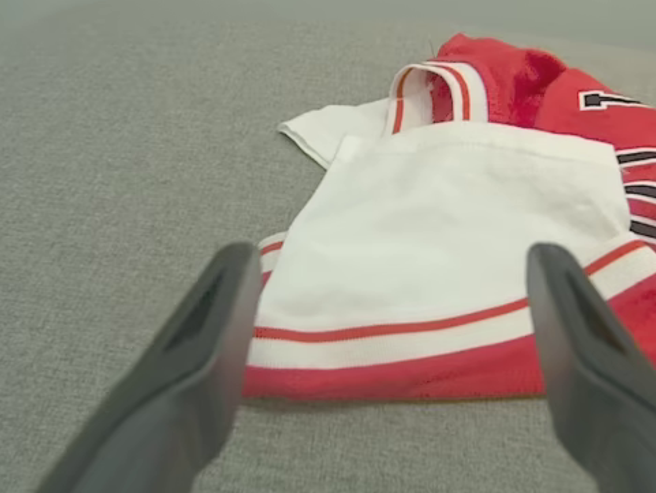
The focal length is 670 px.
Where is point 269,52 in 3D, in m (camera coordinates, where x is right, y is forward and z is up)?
(-0.037, 0.421, 0.123)

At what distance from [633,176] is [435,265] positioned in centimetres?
9.3

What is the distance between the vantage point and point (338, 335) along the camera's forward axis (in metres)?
0.222

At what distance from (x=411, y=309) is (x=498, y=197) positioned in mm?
63

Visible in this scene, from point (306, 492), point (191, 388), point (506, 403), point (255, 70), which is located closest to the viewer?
point (191, 388)

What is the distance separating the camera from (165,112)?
352 millimetres

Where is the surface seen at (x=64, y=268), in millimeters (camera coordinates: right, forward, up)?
(-100, 261, -8)

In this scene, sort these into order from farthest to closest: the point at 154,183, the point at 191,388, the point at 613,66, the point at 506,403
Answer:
the point at 613,66, the point at 154,183, the point at 506,403, the point at 191,388

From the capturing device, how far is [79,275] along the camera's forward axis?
10.19 inches

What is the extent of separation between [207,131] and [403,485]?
0.202 metres

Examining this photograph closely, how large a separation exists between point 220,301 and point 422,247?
0.534ft

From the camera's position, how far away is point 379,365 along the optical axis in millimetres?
219

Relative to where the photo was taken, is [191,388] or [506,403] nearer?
[191,388]

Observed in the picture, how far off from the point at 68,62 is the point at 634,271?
33.7cm

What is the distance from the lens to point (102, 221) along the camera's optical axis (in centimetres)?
28.2

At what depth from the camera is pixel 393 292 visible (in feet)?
0.769

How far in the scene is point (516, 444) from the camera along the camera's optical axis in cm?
21.6

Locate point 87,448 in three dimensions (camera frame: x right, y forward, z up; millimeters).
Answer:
(-25, 72, -21)

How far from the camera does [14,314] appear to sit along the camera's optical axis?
0.245 m

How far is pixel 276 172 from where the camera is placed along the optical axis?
312 millimetres

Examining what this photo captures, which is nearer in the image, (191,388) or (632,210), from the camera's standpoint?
(191,388)

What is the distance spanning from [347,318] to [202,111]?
17.7cm

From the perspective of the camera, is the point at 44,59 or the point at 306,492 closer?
the point at 306,492
